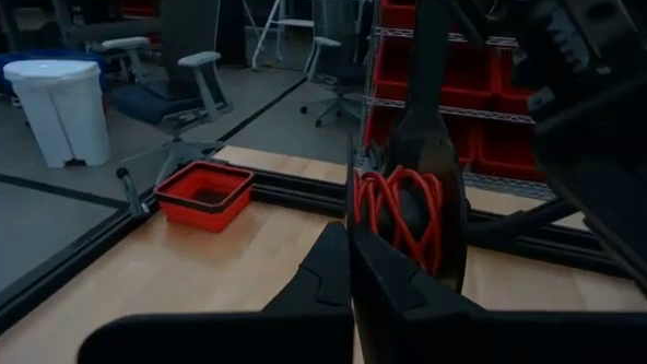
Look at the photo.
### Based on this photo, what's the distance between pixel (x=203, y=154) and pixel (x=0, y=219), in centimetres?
105.0 cm

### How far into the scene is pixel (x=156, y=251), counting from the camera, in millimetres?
470 mm

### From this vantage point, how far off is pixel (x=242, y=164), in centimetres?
69.6 cm

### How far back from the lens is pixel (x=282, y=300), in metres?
0.062 m

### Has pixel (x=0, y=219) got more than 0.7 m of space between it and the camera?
yes

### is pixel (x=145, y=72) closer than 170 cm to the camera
no

